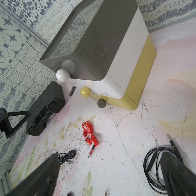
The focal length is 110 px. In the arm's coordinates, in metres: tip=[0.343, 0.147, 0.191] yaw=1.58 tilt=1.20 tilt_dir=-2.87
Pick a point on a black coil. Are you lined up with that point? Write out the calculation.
Black coil: at (154, 169)
Spot straight below the gripper: (160, 174)
Error right in the image ≈ -0.011 m
Error up in the image ≈ 0.007 m
Image right, in the arm's axes = (cos(yaw), sin(yaw)) = (cos(1.58), sin(1.58)) = (-0.009, 1.000)
Image up, in the arm's axes = (-sin(yaw), cos(yaw)) = (-1.000, -0.009)
Move = error right * image right + error up * image up = -0.011 * (-0.009, 1.000) + 0.007 * (-1.000, -0.009) = (-0.007, -0.011) m
Target = tip + move = (0.343, 0.147) + (-0.007, -0.011) = (0.336, 0.136) m
Length of the move = sqrt((-0.007)^2 + (-0.011)^2) = 0.013 m
Lined up (within 0.02 m)? 0.013 < 0.02, so yes
